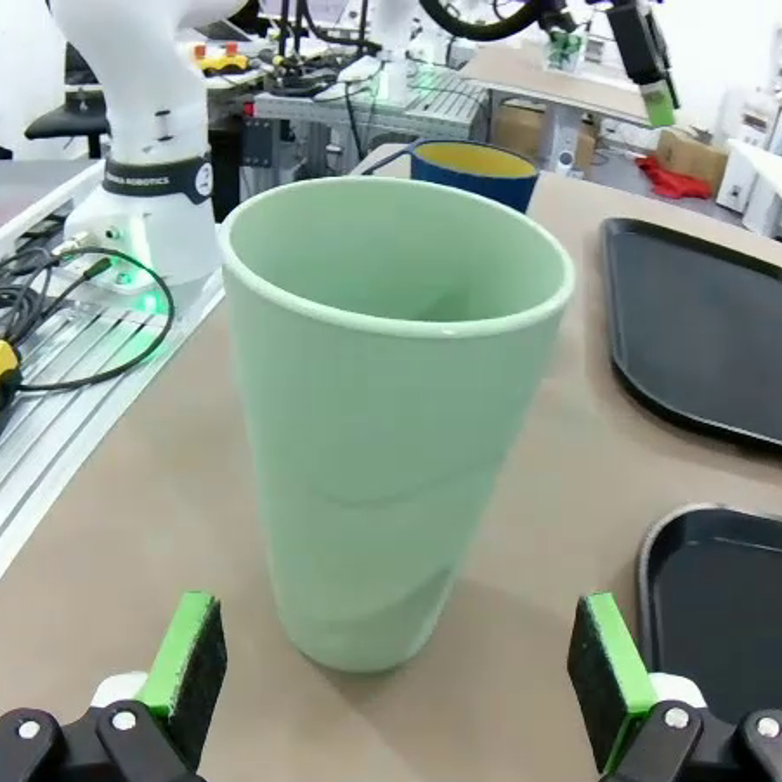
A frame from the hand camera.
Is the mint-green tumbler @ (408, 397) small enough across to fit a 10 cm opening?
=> Yes
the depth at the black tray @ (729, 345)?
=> I'd estimate 44.5 cm.
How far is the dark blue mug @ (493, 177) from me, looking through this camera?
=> Approximately 32.2 cm.
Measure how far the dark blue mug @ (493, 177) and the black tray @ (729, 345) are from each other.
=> That's roughly 25.5 cm.
